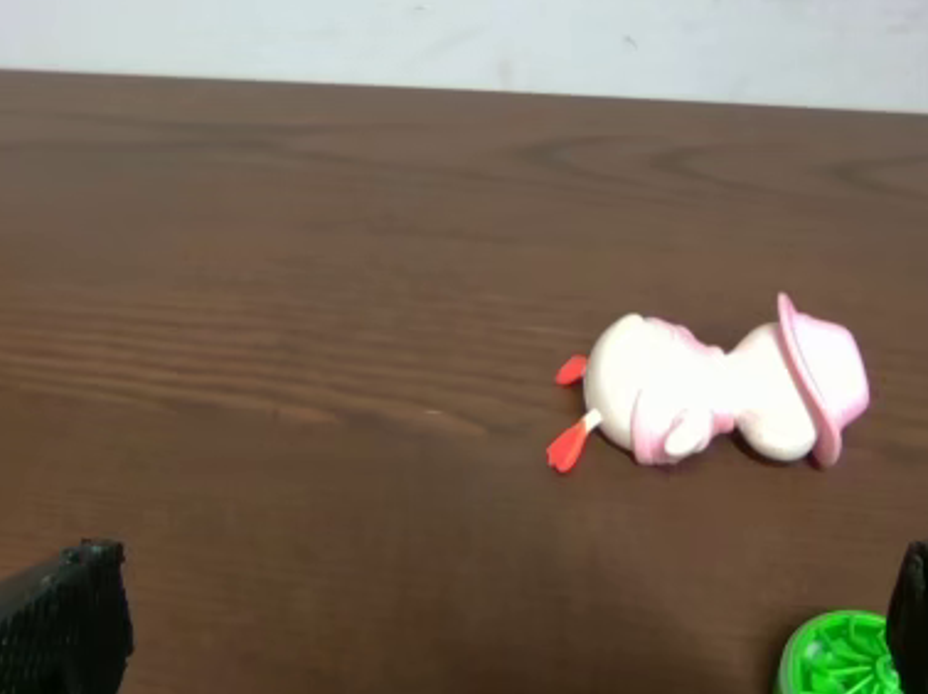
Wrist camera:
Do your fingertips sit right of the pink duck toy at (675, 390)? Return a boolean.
false
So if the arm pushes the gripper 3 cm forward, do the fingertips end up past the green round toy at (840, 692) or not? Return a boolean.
false
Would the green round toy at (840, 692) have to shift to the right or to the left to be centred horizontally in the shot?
left
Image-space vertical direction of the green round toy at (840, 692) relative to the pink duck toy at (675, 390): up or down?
down
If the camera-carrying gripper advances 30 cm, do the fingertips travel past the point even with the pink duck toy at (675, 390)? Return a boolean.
true
